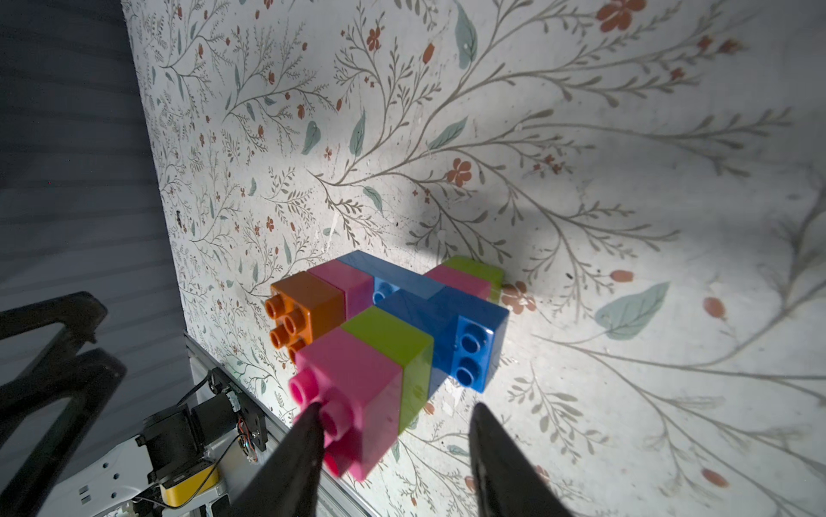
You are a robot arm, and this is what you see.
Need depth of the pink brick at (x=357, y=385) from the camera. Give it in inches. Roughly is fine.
around 3 in
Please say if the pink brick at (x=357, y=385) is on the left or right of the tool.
left
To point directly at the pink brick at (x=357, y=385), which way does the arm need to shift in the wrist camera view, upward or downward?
up
